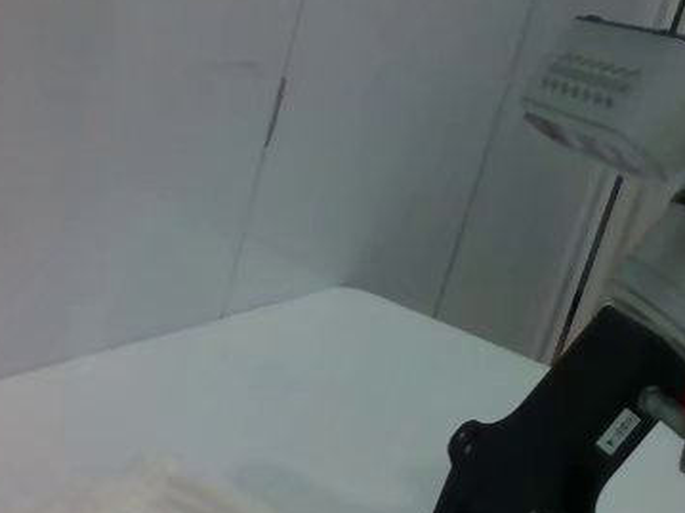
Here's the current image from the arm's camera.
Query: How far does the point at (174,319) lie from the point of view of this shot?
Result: about 691 millimetres
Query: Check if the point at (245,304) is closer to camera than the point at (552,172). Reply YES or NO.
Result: YES
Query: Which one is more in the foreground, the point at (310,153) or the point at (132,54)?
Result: the point at (132,54)
